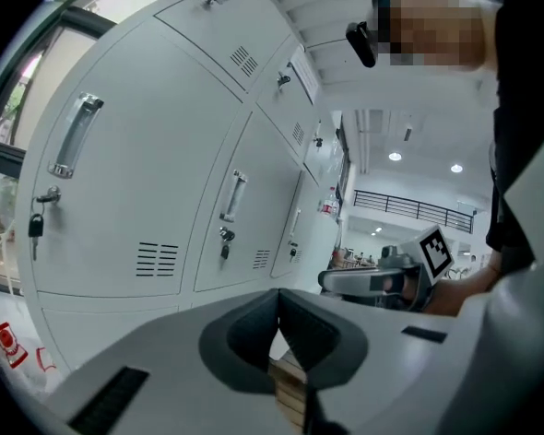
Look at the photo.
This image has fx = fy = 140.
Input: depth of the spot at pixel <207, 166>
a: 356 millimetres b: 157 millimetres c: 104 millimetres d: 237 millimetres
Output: d: 237 millimetres
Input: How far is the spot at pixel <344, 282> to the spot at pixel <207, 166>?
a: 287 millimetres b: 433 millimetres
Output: a: 287 millimetres
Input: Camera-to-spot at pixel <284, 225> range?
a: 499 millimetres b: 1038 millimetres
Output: a: 499 millimetres
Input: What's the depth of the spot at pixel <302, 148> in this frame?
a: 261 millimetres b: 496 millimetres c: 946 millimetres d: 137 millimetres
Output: b: 496 millimetres
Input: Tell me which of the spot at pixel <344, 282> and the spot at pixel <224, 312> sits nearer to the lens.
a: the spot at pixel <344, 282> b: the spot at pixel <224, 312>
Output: b: the spot at pixel <224, 312>
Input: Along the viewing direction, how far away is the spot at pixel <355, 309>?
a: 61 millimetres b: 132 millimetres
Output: a: 61 millimetres
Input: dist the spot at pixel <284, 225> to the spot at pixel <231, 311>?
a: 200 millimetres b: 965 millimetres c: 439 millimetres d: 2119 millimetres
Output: c: 439 millimetres
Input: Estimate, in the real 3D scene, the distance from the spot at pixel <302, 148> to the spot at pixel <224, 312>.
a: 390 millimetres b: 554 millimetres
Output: b: 554 millimetres
